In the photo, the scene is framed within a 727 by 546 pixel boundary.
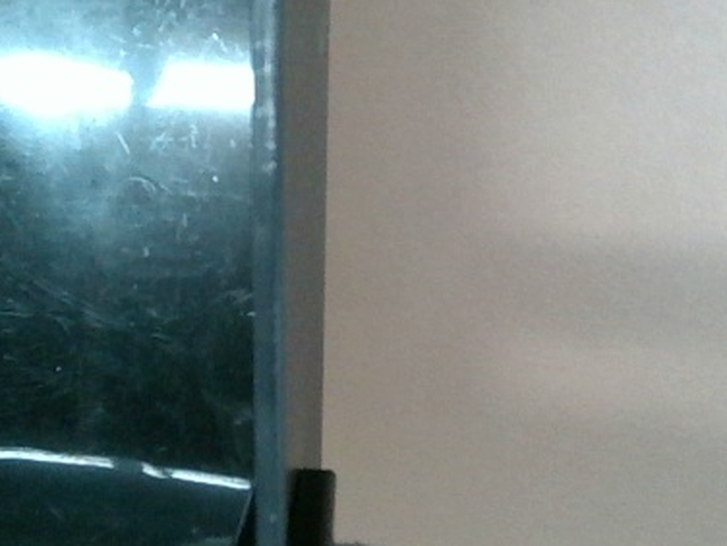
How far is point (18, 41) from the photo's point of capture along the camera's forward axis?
19.0cm

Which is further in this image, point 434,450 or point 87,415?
point 434,450

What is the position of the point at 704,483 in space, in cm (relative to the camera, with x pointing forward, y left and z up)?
(26.4, -11.8, -7.3)

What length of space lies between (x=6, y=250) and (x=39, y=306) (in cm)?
1.8

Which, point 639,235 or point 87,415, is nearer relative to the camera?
point 87,415

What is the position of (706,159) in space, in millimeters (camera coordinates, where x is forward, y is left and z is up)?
(240, -110, 36)

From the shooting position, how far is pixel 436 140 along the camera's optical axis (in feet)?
0.79

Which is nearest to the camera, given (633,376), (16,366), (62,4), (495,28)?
(62,4)

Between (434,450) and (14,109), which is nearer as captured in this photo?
(14,109)

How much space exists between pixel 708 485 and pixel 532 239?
0.353ft

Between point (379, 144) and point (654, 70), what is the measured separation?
0.294 ft

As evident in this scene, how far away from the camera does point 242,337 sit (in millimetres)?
204

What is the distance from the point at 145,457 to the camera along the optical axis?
212 millimetres

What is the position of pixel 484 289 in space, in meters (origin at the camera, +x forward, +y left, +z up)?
(0.252, -0.040, -0.005)

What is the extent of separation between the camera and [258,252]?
0.11m

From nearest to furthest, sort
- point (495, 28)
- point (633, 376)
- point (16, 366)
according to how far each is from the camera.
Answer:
point (16, 366), point (495, 28), point (633, 376)

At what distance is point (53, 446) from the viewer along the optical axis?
0.21m

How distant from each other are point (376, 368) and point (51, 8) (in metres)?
0.15

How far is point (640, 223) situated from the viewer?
24.5cm

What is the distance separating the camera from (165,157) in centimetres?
19.4

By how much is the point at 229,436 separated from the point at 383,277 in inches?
2.99

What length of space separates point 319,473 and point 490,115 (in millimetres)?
134

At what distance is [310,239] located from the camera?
0.14 meters
